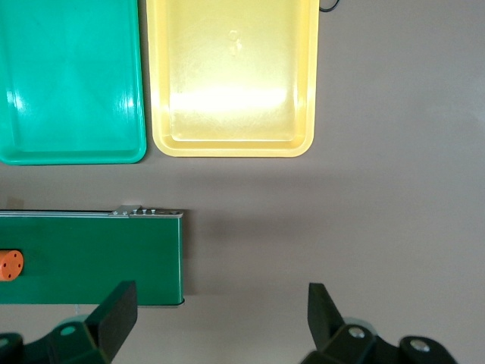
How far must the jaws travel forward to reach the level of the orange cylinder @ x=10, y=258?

27.6 centimeters

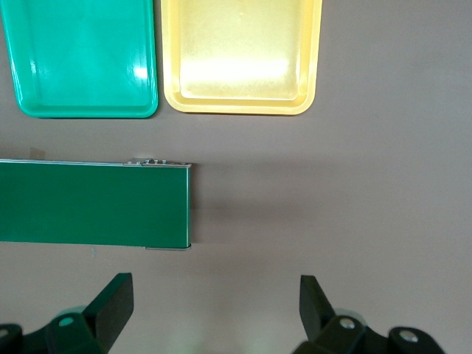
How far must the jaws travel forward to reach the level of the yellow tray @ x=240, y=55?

37.7 centimeters

